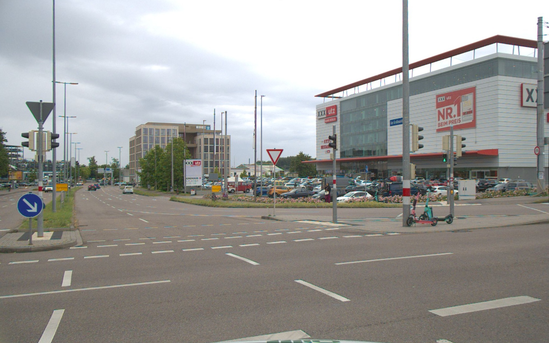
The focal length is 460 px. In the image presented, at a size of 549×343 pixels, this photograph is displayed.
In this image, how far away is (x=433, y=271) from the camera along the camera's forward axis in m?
7.52

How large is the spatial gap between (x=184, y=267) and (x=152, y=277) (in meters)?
0.88

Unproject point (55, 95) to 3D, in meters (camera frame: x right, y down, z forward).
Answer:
(-12.23, -3.83, 25.26)

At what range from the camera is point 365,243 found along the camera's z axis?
1118 cm

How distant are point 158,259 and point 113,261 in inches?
38.7

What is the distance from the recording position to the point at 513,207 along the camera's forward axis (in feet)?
76.9

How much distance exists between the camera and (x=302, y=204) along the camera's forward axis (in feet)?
111

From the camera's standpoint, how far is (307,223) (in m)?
17.7

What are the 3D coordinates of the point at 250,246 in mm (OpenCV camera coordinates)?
(-704, 1822, 11325)

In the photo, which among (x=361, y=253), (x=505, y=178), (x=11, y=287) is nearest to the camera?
(x=11, y=287)

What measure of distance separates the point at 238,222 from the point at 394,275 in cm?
1285

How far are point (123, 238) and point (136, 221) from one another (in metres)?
7.98

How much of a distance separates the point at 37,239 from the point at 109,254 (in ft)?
16.7

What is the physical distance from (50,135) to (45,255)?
15.5 feet

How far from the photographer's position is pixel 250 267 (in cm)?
847

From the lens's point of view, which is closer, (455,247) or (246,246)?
(455,247)

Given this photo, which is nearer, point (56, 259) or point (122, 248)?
point (56, 259)

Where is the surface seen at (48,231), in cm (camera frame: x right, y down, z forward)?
(-820, 214, 1642)

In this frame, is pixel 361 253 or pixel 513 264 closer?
pixel 513 264

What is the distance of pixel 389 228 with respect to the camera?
14.4 m

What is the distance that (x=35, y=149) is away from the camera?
1445cm

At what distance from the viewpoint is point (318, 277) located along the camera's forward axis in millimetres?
7305

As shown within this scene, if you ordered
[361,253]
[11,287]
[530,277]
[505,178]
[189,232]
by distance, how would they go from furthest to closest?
[505,178], [189,232], [361,253], [11,287], [530,277]
